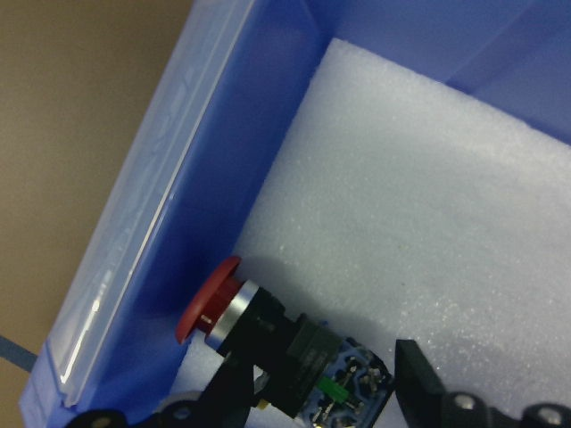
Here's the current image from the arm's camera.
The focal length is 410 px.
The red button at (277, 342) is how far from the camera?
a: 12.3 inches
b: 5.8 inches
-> b
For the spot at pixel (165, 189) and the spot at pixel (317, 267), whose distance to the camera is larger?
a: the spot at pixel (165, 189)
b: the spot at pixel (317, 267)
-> b
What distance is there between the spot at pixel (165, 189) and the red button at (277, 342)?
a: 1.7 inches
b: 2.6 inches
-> b
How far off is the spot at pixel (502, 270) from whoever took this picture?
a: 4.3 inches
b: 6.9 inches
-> b
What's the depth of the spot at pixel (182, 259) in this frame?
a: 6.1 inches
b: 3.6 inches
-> a
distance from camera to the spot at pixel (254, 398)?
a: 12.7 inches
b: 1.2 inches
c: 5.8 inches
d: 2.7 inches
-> c
